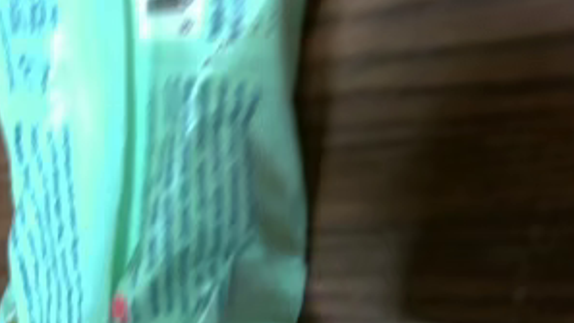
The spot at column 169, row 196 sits 10 centimeters from the camera.
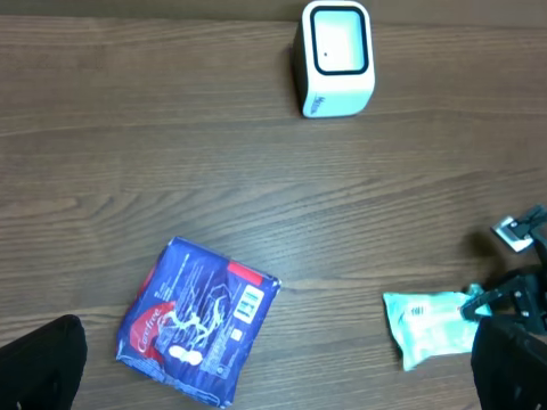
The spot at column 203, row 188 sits 45 centimeters from the camera.
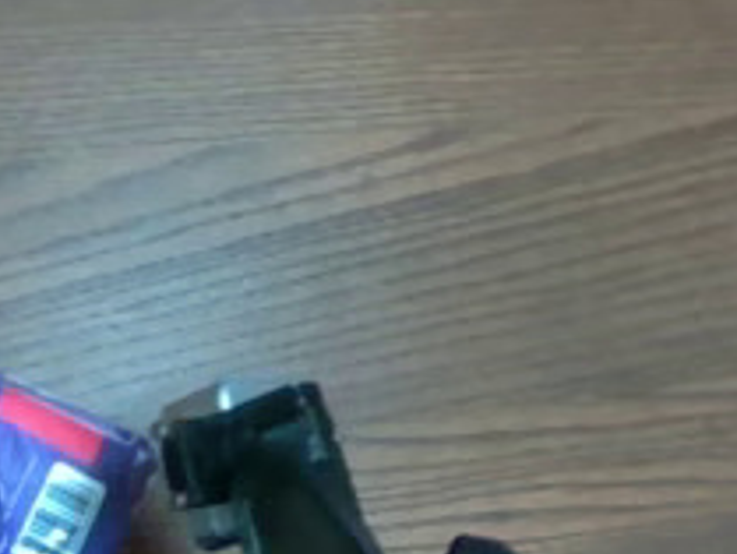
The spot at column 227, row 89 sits 47 centimeters from the camera.
